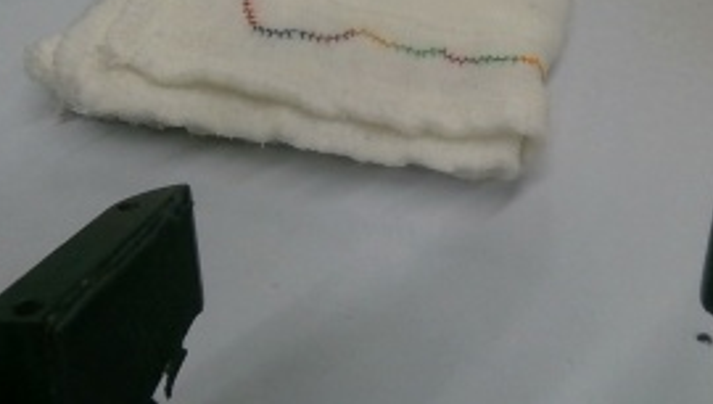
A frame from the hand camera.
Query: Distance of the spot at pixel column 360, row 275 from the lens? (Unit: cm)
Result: 13.8 cm
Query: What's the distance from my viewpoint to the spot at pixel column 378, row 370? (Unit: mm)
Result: 126 mm
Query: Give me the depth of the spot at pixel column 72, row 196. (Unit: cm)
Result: 14.3 cm
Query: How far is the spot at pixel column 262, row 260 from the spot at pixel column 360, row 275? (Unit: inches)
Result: 0.9 in
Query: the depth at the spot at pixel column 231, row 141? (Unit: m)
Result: 0.156 m
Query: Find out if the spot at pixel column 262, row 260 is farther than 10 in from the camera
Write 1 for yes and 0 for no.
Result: 0
